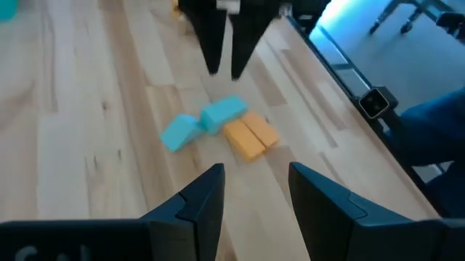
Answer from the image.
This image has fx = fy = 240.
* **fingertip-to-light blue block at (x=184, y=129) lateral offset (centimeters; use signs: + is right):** -7.4
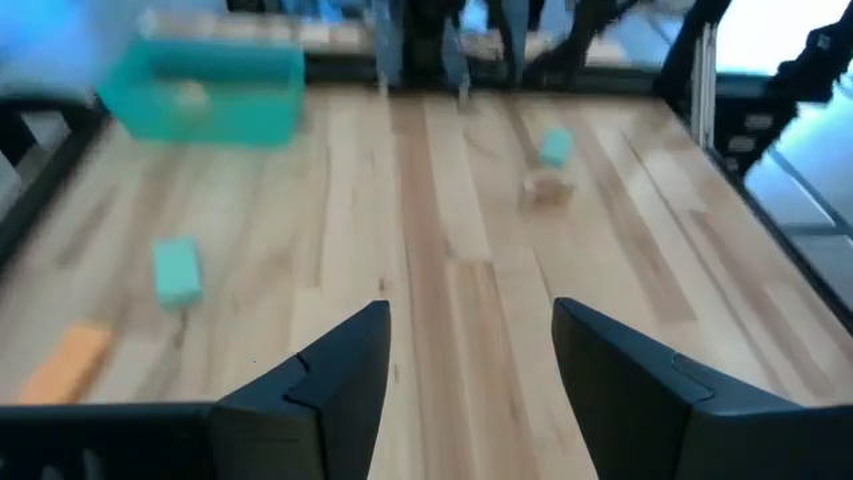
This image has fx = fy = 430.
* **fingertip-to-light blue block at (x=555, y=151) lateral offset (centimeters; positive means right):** 13.4
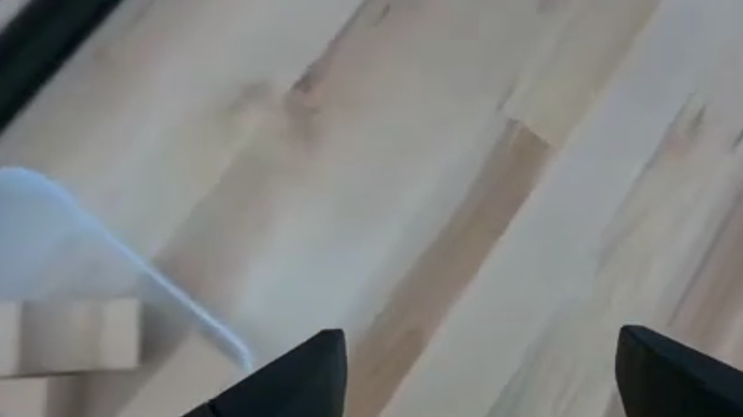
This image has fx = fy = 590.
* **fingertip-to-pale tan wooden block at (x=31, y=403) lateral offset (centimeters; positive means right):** -17.1
